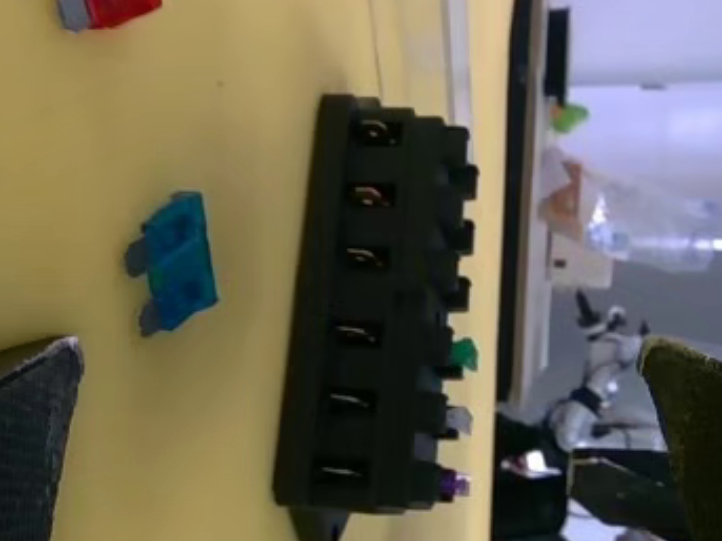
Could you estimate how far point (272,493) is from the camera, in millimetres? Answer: 178
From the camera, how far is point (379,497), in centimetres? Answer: 17.5
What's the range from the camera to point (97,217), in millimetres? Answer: 106
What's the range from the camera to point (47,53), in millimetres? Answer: 95
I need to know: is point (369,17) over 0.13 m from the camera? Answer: yes
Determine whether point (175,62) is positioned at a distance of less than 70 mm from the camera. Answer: no
